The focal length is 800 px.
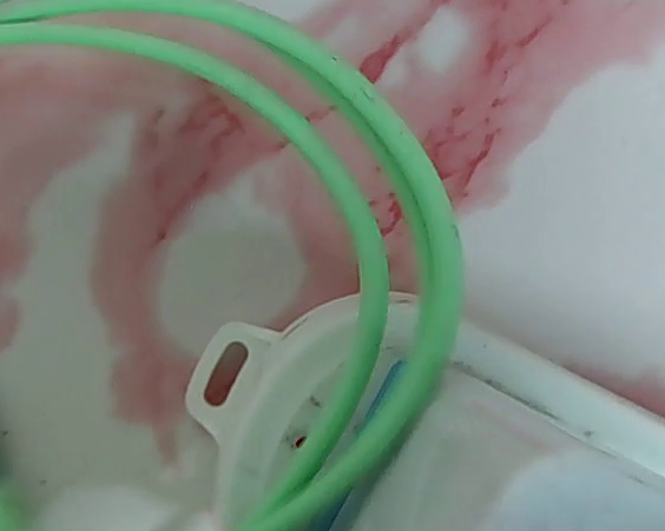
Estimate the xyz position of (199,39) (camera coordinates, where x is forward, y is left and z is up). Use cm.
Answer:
(13.5, 2.4, 3.9)

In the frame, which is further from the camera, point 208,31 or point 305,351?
point 208,31

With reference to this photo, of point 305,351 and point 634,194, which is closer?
point 305,351

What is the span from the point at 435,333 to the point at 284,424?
27 millimetres

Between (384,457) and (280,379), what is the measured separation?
1.08 inches

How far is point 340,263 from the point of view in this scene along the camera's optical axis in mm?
136

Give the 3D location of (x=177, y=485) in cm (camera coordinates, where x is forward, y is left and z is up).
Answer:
(13.4, 2.7, -3.8)

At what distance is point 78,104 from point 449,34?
0.067m

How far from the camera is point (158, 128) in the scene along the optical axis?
0.134 metres

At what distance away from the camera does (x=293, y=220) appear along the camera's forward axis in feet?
0.445

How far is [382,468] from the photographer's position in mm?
87

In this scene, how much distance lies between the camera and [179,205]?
135mm

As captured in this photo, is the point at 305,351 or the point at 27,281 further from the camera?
the point at 27,281

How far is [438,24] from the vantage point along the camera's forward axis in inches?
5.41

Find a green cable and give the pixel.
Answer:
(393,212)

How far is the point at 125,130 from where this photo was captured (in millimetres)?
134

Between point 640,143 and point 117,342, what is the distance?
0.101 m

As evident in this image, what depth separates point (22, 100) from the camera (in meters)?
0.133
